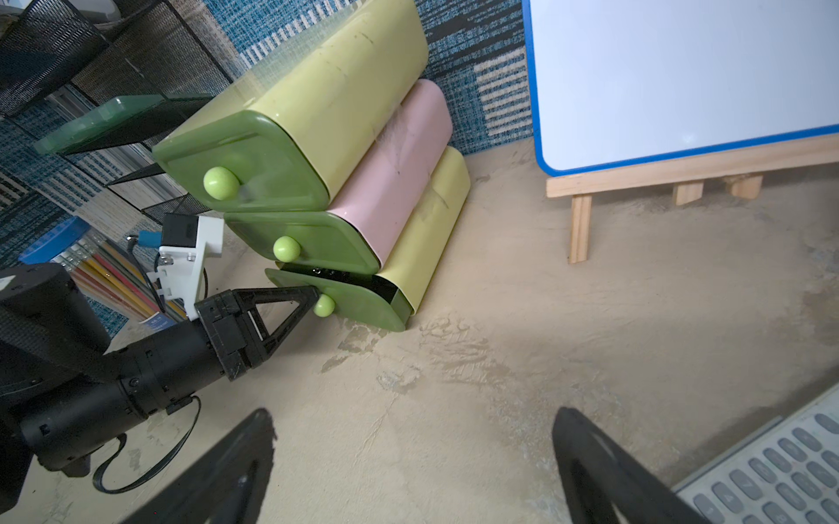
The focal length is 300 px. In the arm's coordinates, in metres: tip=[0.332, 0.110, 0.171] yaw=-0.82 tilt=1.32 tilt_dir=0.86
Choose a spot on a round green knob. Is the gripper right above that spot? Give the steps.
Round green knob: at (220, 179)
Going straight down, the gripper lands at: (508, 520)
Gap right in the picture ≈ -0.146 m
Gap up in the picture ≈ 0.172 m
Picture right, in the arm's axes = (cos(yaw), sin(yaw)) = (cos(-0.82), sin(-0.82)) = (0.682, -0.731)
Picture up, in the arm's axes = (-sin(yaw), cos(yaw)) = (0.731, 0.682)
Move = gap right · picture right + gap up · picture up = -0.146 · (0.682, -0.731) + 0.172 · (0.731, 0.682) = (0.026, 0.224) m
New position = tip + move = (0.332, 0.110) + (0.026, 0.224) = (0.358, 0.334) m
Length of the move = √(0.026² + 0.224²) = 0.226 m
Lined up (within 0.02 m)? 0.226 ≥ 0.02, so no
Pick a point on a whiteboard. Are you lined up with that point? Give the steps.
Whiteboard: at (660, 79)
Going straight down, the gripper lands at: (508, 520)
Gap right in the picture ≈ 0.170 m
Gap up in the picture ≈ 0.188 m
Picture right, in the arm's axes = (cos(yaw), sin(yaw)) = (cos(-0.82), sin(-0.82)) = (0.682, -0.731)
Picture up, in the arm's axes = (-sin(yaw), cos(yaw)) = (0.731, 0.682)
Move = gap right · picture right + gap up · picture up = 0.170 · (0.682, -0.731) + 0.188 · (0.731, 0.682) = (0.253, 0.004) m
New position = tip + move = (0.332, 0.110) + (0.253, 0.004) = (0.585, 0.114) m
Length of the move = √(0.253² + 0.004²) = 0.253 m
Lined up (within 0.02 m)? 0.253 ≥ 0.02, so no
